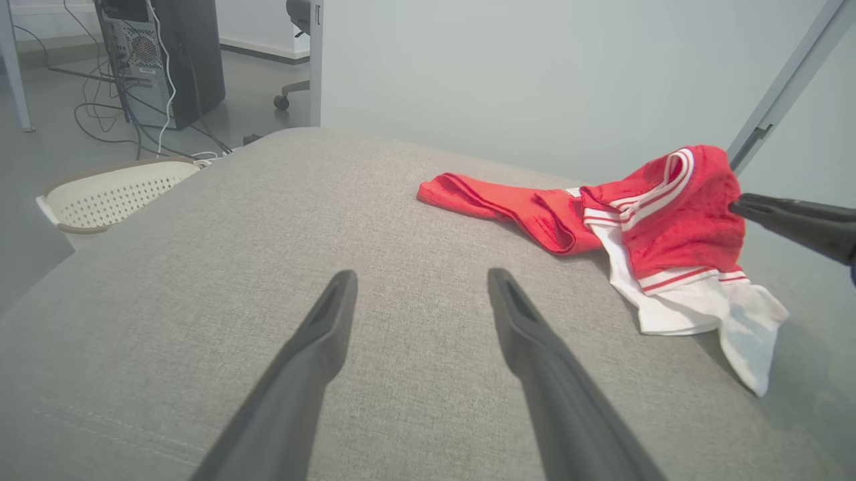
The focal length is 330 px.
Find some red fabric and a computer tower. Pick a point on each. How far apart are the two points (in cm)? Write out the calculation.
Red fabric: pixel (545, 211), depth ≈ 32.4 cm
Computer tower: pixel (117, 21), depth ≈ 99.8 cm
Offset in the image plane ≈ 128.4 cm
Depth offset = 99.8 − 32.4 = 67.4 cm
Straight-line distance = √(offset in the image plane² + depth offset²) = √(128.4² + 67.4²) = 145.0 cm
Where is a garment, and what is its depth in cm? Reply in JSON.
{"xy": [652, 216], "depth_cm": 27.7}
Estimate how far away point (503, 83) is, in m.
0.69
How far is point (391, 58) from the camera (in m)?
0.70
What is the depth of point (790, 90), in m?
0.60
